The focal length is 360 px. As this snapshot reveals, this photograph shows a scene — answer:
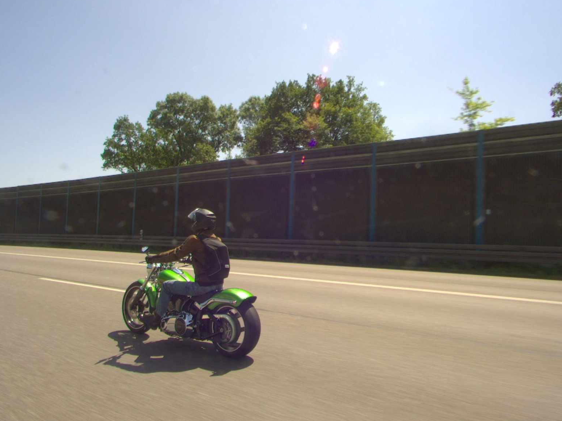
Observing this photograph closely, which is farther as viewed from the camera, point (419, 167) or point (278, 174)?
point (278, 174)

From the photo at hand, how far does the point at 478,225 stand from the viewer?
42.8 ft

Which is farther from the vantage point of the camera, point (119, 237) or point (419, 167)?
point (119, 237)

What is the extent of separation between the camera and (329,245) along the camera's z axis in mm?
15852

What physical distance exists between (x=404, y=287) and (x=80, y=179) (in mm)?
26427

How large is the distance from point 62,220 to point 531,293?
99.8ft

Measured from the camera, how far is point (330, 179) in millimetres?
16286

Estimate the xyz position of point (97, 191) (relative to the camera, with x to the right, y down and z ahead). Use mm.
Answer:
(-13263, -1302, 26023)

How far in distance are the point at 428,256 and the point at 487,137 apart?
4817 millimetres

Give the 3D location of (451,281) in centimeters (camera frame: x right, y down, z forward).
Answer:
(471, 189, 973)

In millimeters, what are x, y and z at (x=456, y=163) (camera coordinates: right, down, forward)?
(6672, -1714, 13528)

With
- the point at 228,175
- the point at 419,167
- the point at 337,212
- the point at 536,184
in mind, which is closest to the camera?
the point at 536,184

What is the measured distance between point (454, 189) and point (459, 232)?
62.4 inches

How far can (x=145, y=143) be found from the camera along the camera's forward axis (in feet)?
178

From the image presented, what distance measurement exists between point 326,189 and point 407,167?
367 cm

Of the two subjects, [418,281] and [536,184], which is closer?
[418,281]

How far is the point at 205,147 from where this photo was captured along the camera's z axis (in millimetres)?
45259

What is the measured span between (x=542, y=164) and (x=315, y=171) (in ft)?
28.5

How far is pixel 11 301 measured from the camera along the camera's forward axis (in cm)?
694

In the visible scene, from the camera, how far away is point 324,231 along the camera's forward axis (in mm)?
16268

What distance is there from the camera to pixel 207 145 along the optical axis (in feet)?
169

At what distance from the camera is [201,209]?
67.1ft

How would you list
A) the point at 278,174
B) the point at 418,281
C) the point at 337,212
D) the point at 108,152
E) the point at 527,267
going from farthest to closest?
the point at 108,152 → the point at 278,174 → the point at 337,212 → the point at 527,267 → the point at 418,281
